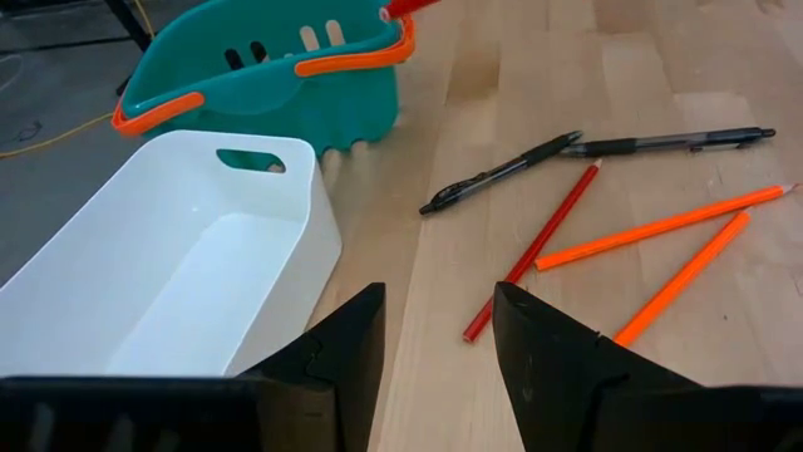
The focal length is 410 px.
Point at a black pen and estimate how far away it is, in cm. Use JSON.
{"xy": [464, 188], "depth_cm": 30.1}
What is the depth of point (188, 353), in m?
0.26
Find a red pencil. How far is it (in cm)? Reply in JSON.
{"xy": [472, 332], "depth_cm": 23.6}
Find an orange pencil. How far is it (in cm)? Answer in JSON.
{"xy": [661, 300], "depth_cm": 22.7}
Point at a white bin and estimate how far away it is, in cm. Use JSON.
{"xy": [168, 288], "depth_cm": 29.5}
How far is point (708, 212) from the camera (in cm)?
25.5
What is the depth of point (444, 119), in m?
0.36
